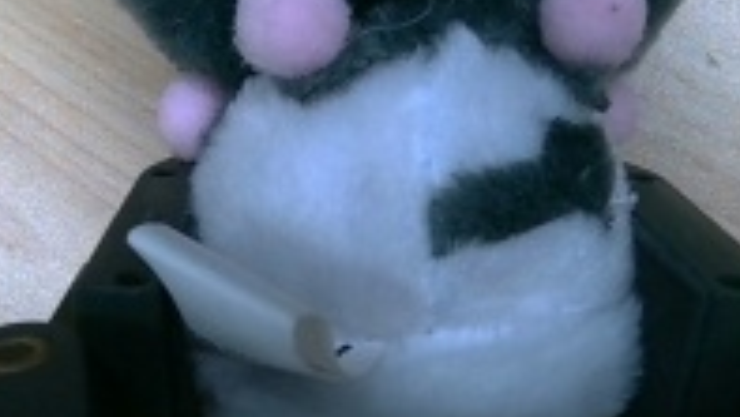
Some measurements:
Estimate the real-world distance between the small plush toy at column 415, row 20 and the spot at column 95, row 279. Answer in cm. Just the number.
3.8

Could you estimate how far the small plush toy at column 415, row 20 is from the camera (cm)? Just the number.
7.2

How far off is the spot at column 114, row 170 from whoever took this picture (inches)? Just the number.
4.7

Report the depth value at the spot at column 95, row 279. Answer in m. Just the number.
0.075

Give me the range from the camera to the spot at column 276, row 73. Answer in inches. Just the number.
2.9

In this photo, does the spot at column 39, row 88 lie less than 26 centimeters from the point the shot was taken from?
yes

